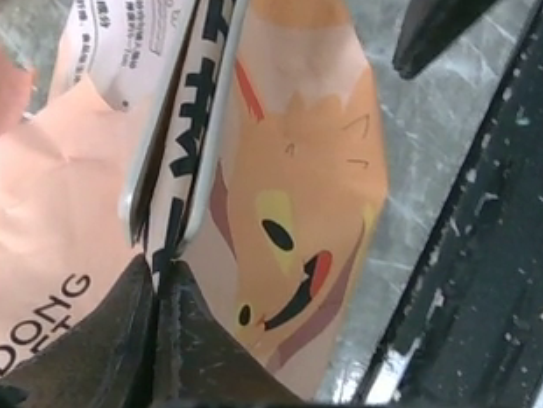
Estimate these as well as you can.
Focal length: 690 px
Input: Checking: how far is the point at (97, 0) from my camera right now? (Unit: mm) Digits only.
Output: 221
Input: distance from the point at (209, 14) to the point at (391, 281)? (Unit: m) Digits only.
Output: 0.187
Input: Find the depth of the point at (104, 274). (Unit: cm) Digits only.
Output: 15.7
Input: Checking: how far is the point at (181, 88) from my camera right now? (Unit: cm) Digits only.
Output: 13.4
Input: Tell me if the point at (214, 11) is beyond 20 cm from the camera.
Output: no
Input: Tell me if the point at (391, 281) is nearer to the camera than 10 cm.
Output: no
